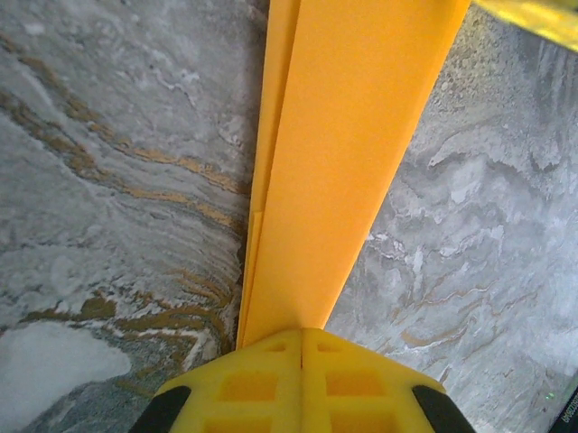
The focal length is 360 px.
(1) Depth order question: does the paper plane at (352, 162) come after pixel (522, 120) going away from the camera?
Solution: nope
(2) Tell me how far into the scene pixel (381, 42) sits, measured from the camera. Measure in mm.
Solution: 73
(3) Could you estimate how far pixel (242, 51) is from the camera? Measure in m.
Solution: 0.067
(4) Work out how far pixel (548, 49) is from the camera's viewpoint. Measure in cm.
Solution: 14.7
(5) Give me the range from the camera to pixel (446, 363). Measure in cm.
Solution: 15.5
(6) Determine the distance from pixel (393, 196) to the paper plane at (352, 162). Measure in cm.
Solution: 3.0
